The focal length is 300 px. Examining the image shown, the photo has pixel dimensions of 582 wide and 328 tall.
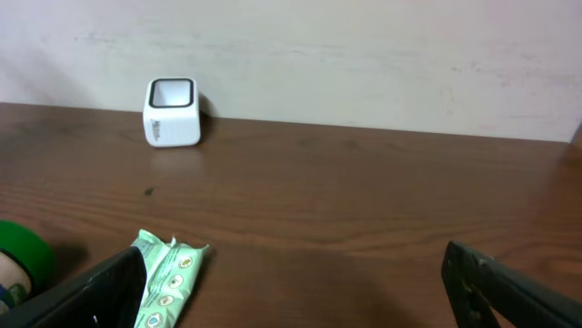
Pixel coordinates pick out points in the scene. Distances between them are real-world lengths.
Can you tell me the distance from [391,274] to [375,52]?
401mm

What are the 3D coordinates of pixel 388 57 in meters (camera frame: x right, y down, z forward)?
(0.185, -0.193, 0.541)

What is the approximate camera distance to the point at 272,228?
347mm

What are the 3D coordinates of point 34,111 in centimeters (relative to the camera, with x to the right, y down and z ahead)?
(-52.7, -10.6, 60.6)

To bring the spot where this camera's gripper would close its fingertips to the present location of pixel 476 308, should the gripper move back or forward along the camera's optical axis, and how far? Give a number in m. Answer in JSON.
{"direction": "back", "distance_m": 0.019}

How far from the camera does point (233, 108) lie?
24.23 inches

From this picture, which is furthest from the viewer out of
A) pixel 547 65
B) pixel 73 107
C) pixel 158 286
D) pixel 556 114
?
pixel 73 107

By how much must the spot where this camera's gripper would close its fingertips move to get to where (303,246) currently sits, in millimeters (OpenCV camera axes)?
(17, 57, 229)

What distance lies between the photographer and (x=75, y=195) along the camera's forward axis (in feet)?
1.247

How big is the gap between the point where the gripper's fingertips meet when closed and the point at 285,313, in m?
0.188

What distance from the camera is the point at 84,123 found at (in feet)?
1.868

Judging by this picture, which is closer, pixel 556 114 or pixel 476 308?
pixel 476 308

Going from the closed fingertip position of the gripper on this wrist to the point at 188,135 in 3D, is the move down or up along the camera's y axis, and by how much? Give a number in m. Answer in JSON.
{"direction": "up", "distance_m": 0.081}

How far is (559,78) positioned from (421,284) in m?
0.520

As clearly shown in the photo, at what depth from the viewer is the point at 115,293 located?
0.083 meters

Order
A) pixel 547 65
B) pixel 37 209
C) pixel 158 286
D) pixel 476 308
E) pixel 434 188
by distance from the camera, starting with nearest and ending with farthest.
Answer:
1. pixel 476 308
2. pixel 158 286
3. pixel 37 209
4. pixel 434 188
5. pixel 547 65

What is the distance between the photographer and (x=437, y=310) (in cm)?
26.5

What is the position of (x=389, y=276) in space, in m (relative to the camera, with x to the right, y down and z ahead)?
(0.101, 0.114, 0.294)

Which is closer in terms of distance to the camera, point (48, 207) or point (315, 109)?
point (48, 207)

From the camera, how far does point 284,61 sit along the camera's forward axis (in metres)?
0.558

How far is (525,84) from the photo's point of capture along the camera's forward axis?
0.546 m

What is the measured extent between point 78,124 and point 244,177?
37.5 cm

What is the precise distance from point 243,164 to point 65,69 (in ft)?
1.477

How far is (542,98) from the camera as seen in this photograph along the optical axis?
0.557m

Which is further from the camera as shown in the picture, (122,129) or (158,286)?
(122,129)

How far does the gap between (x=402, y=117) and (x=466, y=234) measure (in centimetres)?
30.5

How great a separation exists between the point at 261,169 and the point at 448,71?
396mm
